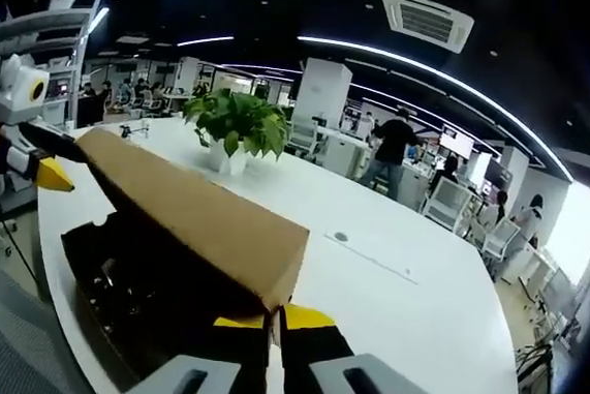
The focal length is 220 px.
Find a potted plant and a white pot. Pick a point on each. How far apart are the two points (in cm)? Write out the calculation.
Potted plant: pixel (242, 123), depth ≈ 63.6 cm
White pot: pixel (223, 164), depth ≈ 74.0 cm
Gap across the image ≈ 13.5 cm
Depth gap = 74.0 - 63.6 = 10.4 cm
Distance = sqrt(gap across the image^2 + depth gap^2) = sqrt(13.5^2 + 10.4^2) = 17.0 cm
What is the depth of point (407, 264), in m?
0.51
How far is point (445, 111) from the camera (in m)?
4.17
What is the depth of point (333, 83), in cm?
491.5
